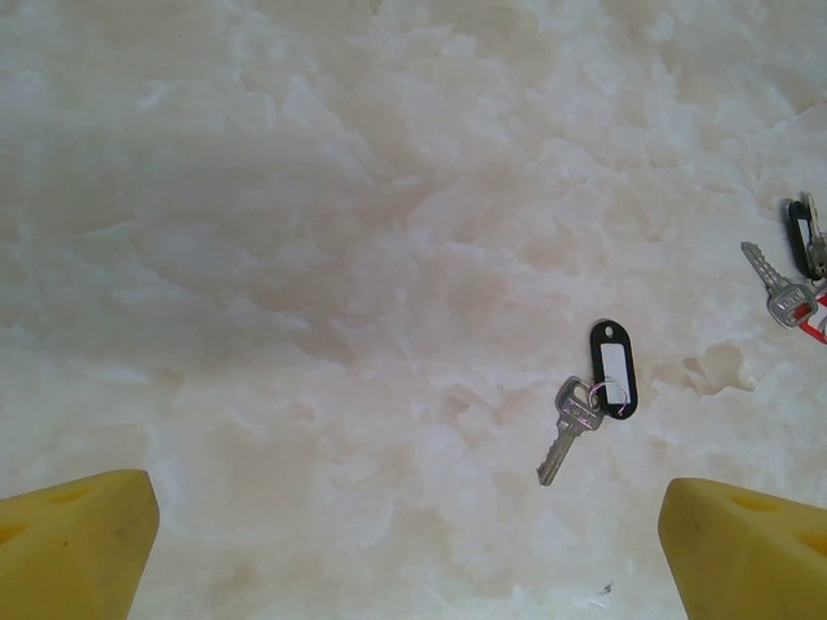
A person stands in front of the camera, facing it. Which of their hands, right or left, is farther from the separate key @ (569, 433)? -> right
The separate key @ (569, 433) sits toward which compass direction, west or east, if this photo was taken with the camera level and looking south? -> west
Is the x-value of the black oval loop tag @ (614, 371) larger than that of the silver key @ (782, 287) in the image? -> no
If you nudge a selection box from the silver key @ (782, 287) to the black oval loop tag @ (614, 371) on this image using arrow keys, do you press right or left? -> left
